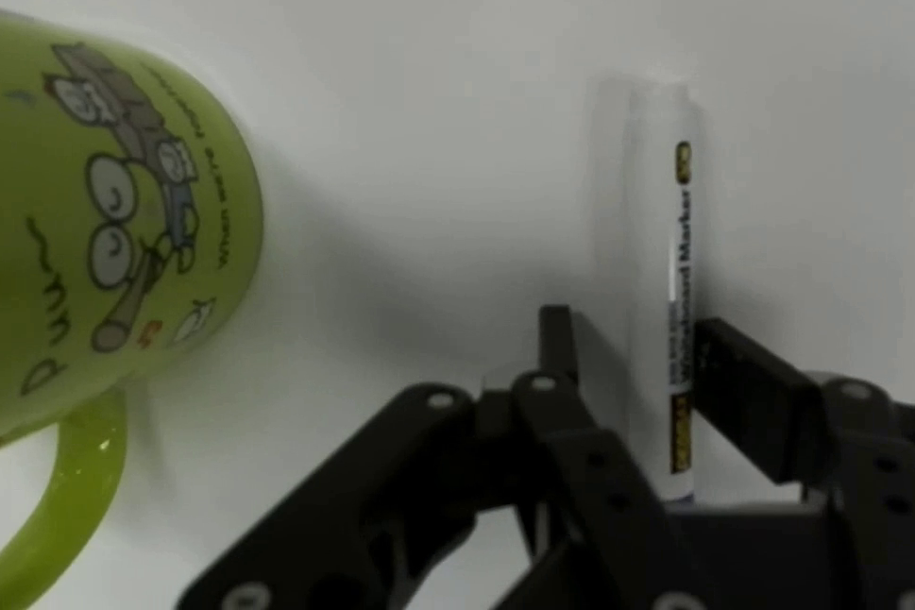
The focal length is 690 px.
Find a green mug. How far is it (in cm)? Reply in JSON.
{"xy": [83, 205], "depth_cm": 11.0}
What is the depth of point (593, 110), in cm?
16.1
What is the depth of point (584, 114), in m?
0.162
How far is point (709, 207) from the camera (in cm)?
16.3
